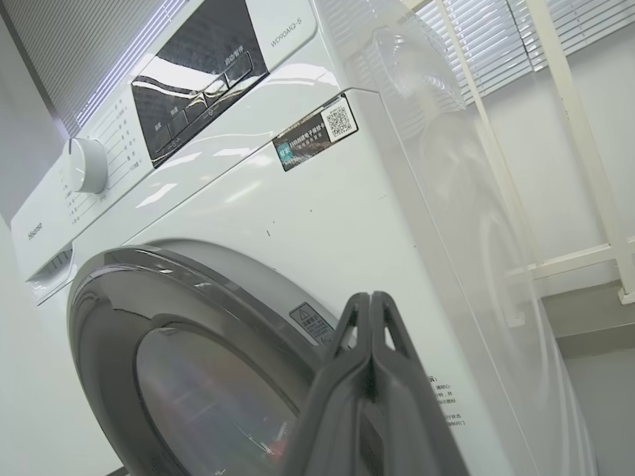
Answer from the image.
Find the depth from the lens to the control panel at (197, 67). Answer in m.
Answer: approximately 0.296 meters
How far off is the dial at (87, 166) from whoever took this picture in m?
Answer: approximately 0.368 meters
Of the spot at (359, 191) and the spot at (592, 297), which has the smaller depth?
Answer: the spot at (359, 191)
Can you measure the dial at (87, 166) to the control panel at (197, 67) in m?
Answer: approximately 0.159 meters
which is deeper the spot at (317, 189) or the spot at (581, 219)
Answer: the spot at (581, 219)
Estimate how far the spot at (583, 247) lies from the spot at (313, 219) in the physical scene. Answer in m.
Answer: approximately 1.014 meters
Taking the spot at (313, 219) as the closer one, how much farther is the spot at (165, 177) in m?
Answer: approximately 0.082 meters
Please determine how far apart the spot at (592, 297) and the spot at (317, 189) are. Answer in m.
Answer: approximately 1.094 meters
